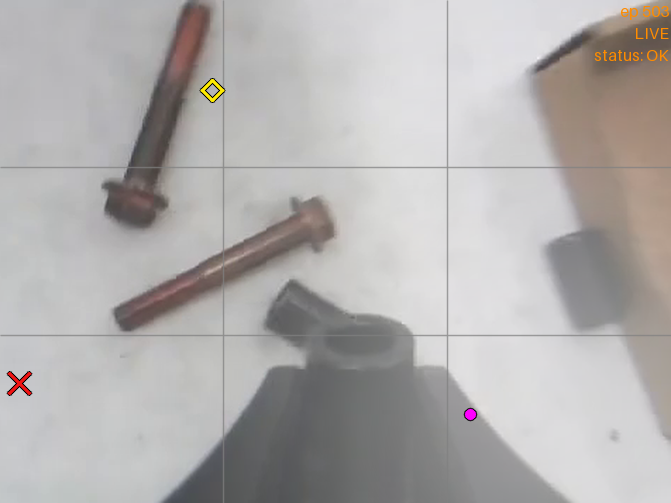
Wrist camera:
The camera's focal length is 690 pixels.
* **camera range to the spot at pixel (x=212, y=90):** 23.0 centimetres
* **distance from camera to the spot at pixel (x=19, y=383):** 21.8 centimetres
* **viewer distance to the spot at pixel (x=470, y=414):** 9.8 centimetres
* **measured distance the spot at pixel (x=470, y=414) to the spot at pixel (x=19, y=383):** 16.8 centimetres
